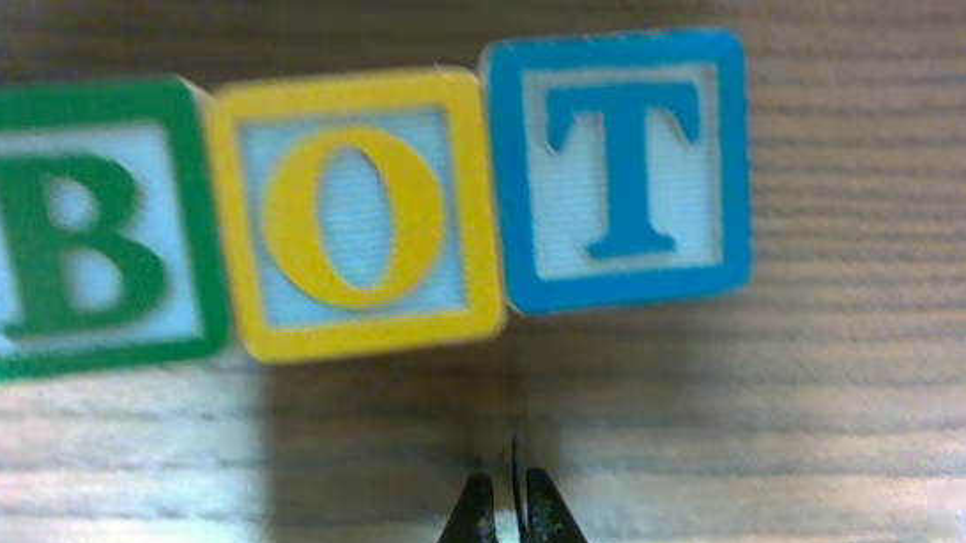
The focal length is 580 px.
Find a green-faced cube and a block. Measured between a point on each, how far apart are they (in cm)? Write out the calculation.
Green-faced cube: pixel (80, 271), depth ~ 6.0 cm
Block: pixel (618, 107), depth ~ 6.4 cm
Difference across the image ~ 6.0 cm
Depth difference = 6.4 - 6.0 = 0.4 cm
Distance = sqrt(difference across the image**2 + depth difference**2) = sqrt(6.0**2 + 0.4**2) = 6.0 cm
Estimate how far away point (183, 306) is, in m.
0.06
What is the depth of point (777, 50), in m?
0.10
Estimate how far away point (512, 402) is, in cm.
10.0
